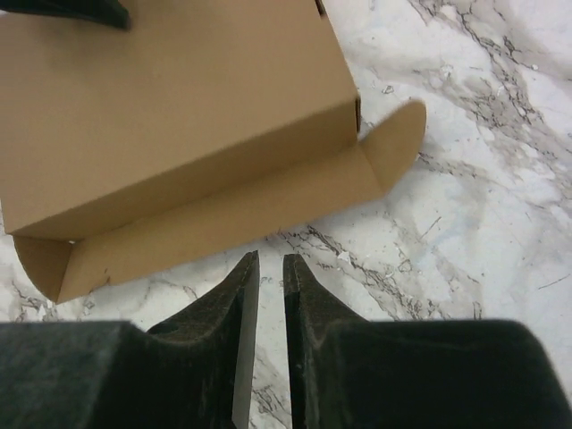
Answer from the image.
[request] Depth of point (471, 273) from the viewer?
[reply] 239 millimeters or so.
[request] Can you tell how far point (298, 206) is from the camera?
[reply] 252 millimeters, roughly.
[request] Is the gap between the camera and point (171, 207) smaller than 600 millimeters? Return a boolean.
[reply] True
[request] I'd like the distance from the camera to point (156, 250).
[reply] About 269 millimeters from the camera.
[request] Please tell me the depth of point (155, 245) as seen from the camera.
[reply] 271 millimeters from the camera.
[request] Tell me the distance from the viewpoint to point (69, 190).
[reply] 241 millimeters from the camera.
